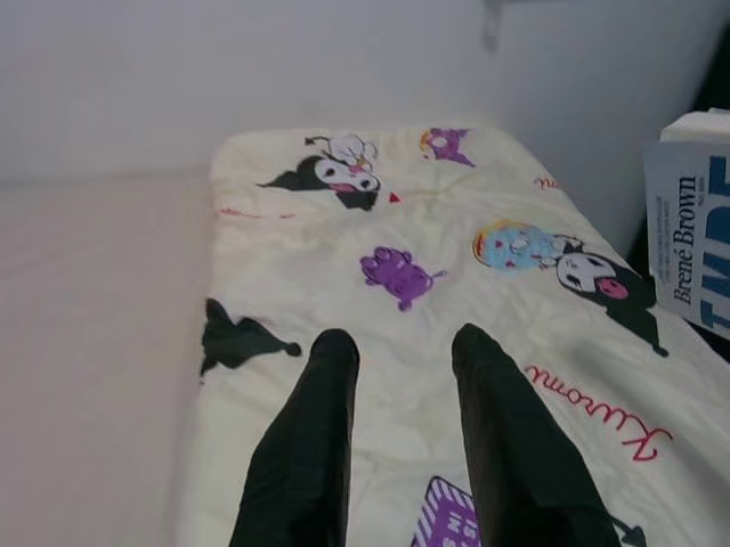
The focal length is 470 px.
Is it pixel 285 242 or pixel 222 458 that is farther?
pixel 285 242

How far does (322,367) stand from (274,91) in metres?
0.901

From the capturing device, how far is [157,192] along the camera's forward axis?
88.8 cm

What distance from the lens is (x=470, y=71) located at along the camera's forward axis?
93.4 cm

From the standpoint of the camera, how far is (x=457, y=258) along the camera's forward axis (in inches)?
26.38

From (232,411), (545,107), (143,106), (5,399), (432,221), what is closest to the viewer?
(232,411)

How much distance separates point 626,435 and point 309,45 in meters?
0.794

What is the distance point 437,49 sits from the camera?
89.9 centimetres

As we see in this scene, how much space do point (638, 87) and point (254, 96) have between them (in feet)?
2.667

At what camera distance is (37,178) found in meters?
0.916

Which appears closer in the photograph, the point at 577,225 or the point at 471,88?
the point at 577,225

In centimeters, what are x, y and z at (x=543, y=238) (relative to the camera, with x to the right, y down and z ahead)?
(26.6, -5.3, 72.1)

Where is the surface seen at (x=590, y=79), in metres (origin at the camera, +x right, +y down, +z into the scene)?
(0.461, -0.410, 0.981)

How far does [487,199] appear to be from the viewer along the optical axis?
31.63 inches

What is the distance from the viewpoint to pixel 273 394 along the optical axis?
0.468 metres

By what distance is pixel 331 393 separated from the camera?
80mm

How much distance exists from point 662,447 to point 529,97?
0.770 meters

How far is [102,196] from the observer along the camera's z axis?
2.880 ft

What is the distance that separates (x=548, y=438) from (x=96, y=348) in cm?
63.4

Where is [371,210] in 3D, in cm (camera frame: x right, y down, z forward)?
(0.0, -10.1, 74.9)

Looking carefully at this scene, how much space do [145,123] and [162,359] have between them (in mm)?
538

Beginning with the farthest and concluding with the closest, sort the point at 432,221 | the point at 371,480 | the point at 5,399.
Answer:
the point at 432,221
the point at 5,399
the point at 371,480

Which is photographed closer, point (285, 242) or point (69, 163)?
point (285, 242)
